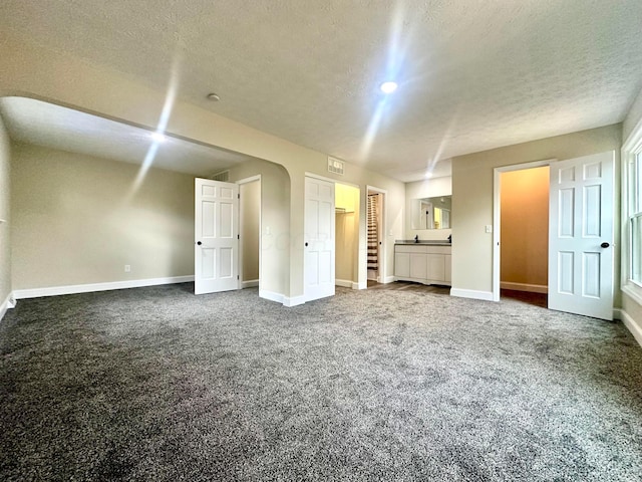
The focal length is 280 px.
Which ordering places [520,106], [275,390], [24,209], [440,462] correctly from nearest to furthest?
[440,462], [275,390], [520,106], [24,209]

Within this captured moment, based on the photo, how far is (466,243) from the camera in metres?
4.56

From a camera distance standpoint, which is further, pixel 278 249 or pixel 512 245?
pixel 512 245

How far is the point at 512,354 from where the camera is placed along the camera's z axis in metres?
2.33

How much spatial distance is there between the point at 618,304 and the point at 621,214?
108cm

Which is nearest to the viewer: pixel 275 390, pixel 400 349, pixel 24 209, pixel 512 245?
pixel 275 390

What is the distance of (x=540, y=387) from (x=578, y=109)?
2916 mm

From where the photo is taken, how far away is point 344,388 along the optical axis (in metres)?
1.81

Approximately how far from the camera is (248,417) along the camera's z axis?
1.51m

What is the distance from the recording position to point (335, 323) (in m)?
3.18

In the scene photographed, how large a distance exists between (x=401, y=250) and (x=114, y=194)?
5.90m

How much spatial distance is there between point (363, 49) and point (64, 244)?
5.58 m

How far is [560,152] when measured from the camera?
3.71 metres

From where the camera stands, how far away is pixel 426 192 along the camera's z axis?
6.39m

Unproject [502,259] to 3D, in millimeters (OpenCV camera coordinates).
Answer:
(3627, 372, 5516)

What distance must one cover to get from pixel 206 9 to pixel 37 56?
1.37m

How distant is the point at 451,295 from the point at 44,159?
7101mm

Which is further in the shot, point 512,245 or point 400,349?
point 512,245

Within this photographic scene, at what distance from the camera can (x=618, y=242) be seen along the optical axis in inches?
129

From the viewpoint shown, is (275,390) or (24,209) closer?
(275,390)

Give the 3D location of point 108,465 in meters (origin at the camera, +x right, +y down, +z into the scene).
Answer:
(-0.91, 0.96, 1.18)

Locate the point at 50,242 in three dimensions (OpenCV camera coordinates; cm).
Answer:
(-448, 2, 456)

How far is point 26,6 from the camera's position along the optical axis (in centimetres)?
165
